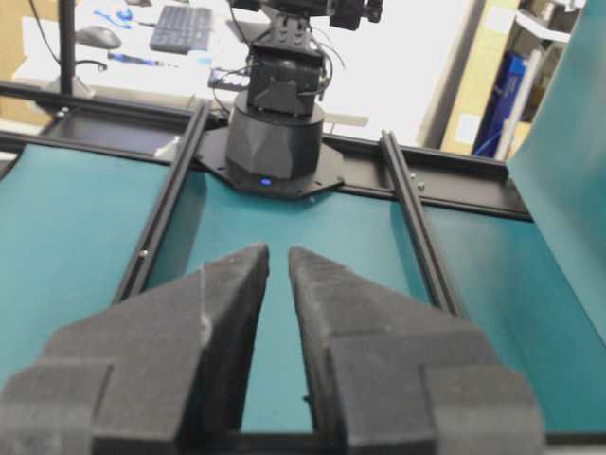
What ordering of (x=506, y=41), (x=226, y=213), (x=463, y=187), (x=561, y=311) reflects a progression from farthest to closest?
(x=506, y=41)
(x=463, y=187)
(x=226, y=213)
(x=561, y=311)

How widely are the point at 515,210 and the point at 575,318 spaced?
215mm

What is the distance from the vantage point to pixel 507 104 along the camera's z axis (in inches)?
91.84

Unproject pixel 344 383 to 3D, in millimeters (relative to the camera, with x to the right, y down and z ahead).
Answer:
(5, 17, 73)

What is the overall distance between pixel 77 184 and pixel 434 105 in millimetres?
1747

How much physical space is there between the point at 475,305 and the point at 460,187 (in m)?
0.280

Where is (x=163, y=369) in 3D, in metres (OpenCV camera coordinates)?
(-0.016, 0.016, 0.075)

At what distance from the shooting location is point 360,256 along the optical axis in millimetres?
696

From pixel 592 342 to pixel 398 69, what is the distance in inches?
66.43

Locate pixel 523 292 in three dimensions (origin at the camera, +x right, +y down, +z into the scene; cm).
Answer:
(24.8, 6.1, 68.0)

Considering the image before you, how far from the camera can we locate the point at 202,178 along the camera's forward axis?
79.6 centimetres

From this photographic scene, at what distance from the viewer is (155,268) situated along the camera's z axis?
61.7 centimetres

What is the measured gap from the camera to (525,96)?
81.26 inches

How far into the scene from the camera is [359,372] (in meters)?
0.075

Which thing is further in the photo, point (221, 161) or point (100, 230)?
point (221, 161)

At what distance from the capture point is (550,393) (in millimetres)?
548

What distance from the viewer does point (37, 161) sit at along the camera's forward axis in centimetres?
77.0

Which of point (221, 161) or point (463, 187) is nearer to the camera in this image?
point (221, 161)

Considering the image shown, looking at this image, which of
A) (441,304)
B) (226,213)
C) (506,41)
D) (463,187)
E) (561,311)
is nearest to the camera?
(441,304)

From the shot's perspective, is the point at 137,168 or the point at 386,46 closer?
the point at 137,168

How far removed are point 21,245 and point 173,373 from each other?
0.606m

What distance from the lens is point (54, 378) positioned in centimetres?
7.2

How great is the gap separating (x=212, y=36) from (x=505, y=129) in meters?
1.172
